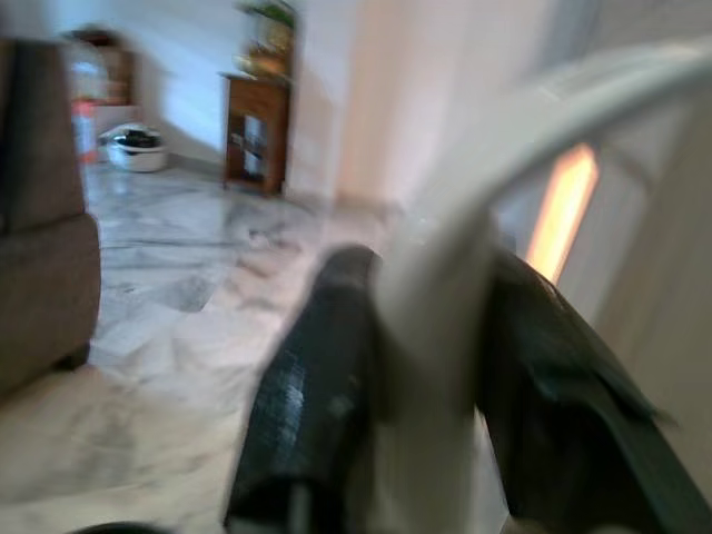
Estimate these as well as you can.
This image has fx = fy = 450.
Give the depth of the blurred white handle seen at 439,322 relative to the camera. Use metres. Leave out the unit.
0.069
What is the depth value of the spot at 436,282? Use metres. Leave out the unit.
0.066
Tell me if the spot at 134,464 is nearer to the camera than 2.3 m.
Yep.
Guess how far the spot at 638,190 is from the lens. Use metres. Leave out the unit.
0.766
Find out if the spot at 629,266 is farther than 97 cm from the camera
Nope.
